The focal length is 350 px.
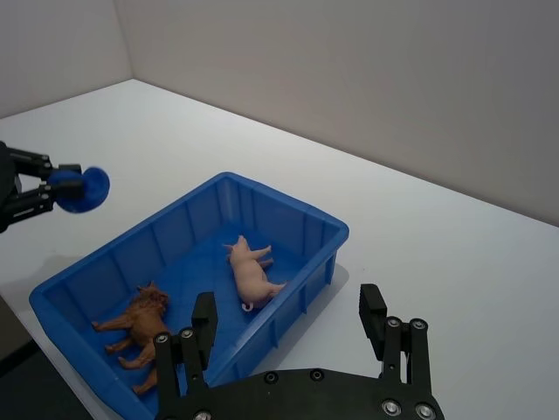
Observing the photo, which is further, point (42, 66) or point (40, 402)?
point (40, 402)

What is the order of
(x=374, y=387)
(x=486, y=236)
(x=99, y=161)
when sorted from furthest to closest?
(x=99, y=161), (x=486, y=236), (x=374, y=387)

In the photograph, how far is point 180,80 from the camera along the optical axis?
80.0 cm

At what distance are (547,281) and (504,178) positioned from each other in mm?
148

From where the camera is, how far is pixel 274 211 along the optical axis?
1.294 ft

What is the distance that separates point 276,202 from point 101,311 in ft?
0.694

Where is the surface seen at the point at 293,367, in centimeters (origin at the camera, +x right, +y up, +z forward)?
(1.4, -14.0, 30.7)

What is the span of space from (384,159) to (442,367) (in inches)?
13.38

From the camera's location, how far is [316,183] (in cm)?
52.5

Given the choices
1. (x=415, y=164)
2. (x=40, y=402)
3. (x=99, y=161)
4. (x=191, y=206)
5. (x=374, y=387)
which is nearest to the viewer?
(x=374, y=387)

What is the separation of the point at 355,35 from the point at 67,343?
50.0 centimetres

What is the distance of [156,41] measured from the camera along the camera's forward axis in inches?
30.92

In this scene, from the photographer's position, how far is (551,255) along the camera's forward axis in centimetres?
39.7

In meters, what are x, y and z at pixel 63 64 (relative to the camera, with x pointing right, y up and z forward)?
(-0.490, 0.333, 0.778)

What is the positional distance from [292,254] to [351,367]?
0.143 metres

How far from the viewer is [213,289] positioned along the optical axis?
1.224 ft

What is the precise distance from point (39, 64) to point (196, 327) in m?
0.846

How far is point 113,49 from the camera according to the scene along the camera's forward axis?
0.844 m

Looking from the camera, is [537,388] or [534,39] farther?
[534,39]

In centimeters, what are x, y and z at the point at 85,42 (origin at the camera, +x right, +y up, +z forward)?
(-44.7, 38.9, 79.0)

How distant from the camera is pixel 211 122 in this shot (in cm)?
69.5

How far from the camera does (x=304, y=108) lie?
612 millimetres

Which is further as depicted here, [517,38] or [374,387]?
[517,38]
